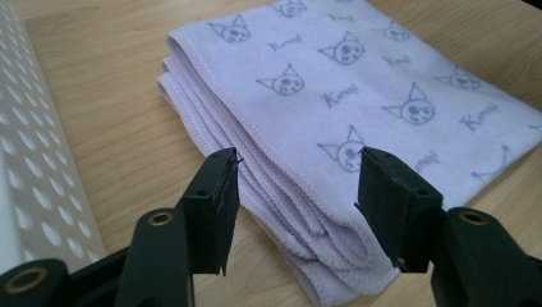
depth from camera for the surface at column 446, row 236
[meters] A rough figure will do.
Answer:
~0.06 m
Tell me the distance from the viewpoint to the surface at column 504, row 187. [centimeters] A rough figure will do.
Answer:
~17 cm
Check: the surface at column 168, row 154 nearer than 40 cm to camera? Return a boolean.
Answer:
True
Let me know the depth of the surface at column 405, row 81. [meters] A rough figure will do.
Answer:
~0.17 m
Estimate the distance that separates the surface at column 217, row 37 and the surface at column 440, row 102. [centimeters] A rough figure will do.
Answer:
~15 cm
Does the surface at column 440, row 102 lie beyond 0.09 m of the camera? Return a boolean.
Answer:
True
